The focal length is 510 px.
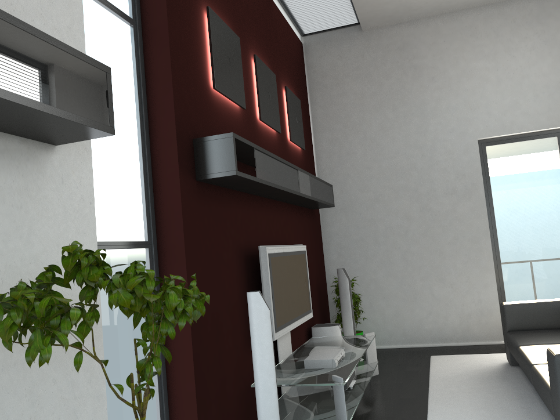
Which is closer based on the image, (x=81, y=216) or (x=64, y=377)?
(x=64, y=377)

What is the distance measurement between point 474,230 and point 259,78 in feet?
11.9

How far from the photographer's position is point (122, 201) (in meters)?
3.11

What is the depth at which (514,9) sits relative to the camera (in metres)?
6.83

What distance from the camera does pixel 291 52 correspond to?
22.6 ft

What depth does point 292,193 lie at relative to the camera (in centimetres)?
495

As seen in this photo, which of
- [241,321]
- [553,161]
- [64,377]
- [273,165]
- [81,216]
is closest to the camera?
[64,377]

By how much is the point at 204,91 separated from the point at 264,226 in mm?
1533

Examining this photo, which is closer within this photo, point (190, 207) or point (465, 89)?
point (190, 207)

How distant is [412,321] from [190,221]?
4493 millimetres

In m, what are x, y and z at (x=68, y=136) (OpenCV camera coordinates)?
(-0.89, -0.31, 2.16)

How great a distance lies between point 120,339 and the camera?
2.94 m

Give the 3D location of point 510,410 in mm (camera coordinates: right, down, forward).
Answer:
(1832, 1594, 4092)

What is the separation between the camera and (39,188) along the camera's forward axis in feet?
7.12

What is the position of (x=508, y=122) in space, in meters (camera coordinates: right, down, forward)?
(3.02, -1.16, 6.78)

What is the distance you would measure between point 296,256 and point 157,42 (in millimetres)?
2568

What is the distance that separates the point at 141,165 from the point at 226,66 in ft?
4.60

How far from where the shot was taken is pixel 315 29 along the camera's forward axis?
7.49m

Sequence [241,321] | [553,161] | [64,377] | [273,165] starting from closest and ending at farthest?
1. [64,377]
2. [241,321]
3. [273,165]
4. [553,161]

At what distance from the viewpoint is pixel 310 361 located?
14.3 ft

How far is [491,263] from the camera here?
6.74 m

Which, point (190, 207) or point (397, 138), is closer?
point (190, 207)

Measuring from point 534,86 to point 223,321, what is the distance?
5333 mm
